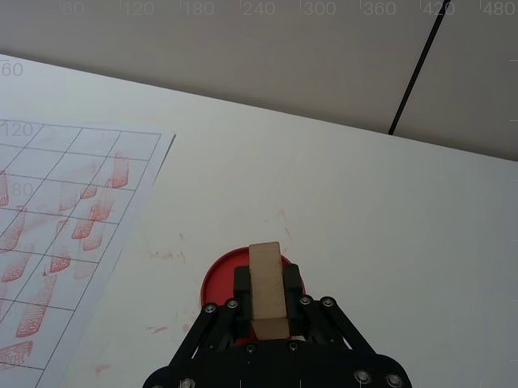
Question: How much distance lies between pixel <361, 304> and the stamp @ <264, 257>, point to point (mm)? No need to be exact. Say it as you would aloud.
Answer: eighty-six millimetres

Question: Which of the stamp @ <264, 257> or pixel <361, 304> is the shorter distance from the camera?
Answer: the stamp @ <264, 257>

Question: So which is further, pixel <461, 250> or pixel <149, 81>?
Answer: pixel <149, 81>

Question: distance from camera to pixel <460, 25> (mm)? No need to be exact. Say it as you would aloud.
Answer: two hundred forty-four millimetres

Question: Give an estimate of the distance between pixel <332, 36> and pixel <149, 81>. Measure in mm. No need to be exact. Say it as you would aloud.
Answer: one hundred ninety-five millimetres

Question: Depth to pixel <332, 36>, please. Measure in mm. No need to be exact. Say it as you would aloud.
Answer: two hundred seventy millimetres

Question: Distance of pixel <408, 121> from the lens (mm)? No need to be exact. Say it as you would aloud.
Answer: three hundred eight millimetres

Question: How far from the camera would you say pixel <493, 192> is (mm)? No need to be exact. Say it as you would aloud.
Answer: two hundred seventy-two millimetres

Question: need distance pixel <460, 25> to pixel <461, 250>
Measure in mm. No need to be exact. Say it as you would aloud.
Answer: one hundred seventy-four millimetres

